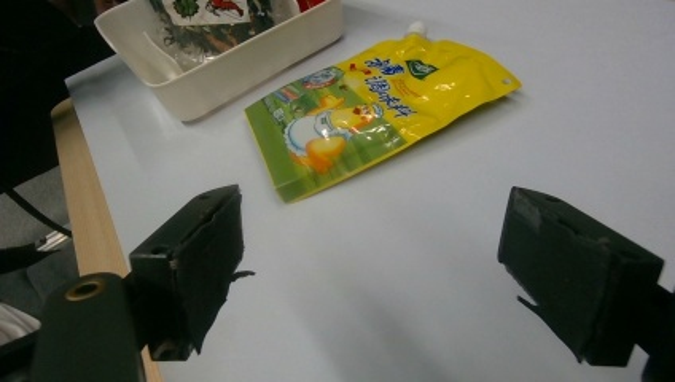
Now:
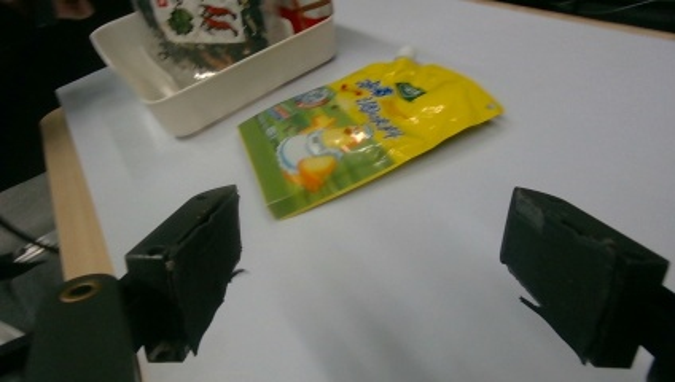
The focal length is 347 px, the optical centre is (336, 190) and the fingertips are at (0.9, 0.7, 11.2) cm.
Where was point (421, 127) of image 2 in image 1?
[433, 105]
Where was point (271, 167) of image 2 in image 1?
[279, 150]
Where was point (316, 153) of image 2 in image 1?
[324, 134]
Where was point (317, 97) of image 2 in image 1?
[324, 78]
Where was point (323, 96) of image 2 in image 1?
[331, 76]
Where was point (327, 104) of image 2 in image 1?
[335, 84]
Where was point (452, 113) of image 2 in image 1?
[466, 90]
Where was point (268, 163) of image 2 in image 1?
[275, 145]
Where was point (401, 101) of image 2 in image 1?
[412, 78]
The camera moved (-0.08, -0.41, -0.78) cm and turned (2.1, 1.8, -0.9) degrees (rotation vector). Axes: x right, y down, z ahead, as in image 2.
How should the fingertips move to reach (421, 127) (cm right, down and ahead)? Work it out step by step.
Same point in image 1: (433, 105)
Lens distortion: small
Corrected for the turn = (433, 105) rotated by (-2.1, -1.8, 0.9) degrees = (422, 120)
Parallax in y = 120 - 127 = -7 px, too small to triangulate
Depth by eye ≈ 27.6 cm
Right of the camera = (x - centre x) × depth / focal length = (421 - 336) × 27.6 / 347 = 6.8 cm
Down from the camera = (y - centre y) × depth / focal length = (127 - 190) × 27.6 / 347 = -5.0 cm
Offset = (right, down, depth) - fingertips = (6.8, -5.0, 27.6) - (0.9, 0.7, 11.2) = (5.9, -5.7, 16.4) cm
Would closing now pinch that exact spot? no
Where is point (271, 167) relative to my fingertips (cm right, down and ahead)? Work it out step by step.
Same point in image 1: (279, 150)
Lens distortion: small
Corrected for the turn = (279, 150) rotated by (-2.1, -1.8, 0.9) degrees = (269, 162)
Parallax in y = 162 - 167 = -5 px, too small to triangulate
Depth by eye ≈ 27.3 cm
Right of the camera = (x - centre x) × depth / focal length = (271 - 336) × 27.3 / 347 = -5.1 cm
Down from the camera = (y - centre y) × depth / focal length = (167 - 190) × 27.3 / 347 = -1.8 cm
Offset = (right, down, depth) - fingertips = (-5.1, -1.8, 27.3) - (0.9, 0.7, 11.2) = (-6.0, -2.5, 16.1) cm
Would closing now pinch that exact spot? no
